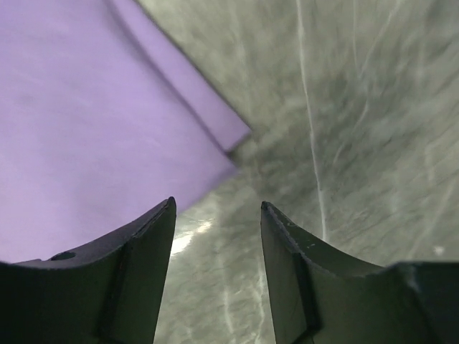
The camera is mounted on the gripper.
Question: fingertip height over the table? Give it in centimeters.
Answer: about 6.0 cm

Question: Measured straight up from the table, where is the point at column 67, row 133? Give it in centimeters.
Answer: about 2.6 cm

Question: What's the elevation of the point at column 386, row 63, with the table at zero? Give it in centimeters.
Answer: about 0.0 cm

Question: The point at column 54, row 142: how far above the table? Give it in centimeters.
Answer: about 2.7 cm

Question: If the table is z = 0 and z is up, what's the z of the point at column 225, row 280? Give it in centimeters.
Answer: about 0.0 cm

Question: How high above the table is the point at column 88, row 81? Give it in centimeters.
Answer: about 2.3 cm

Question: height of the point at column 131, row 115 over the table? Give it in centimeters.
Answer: about 1.9 cm

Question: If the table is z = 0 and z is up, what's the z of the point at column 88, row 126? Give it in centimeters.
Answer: about 2.4 cm

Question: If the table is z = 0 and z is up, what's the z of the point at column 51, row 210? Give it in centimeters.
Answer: about 3.0 cm

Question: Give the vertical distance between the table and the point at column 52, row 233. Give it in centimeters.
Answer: about 3.2 cm

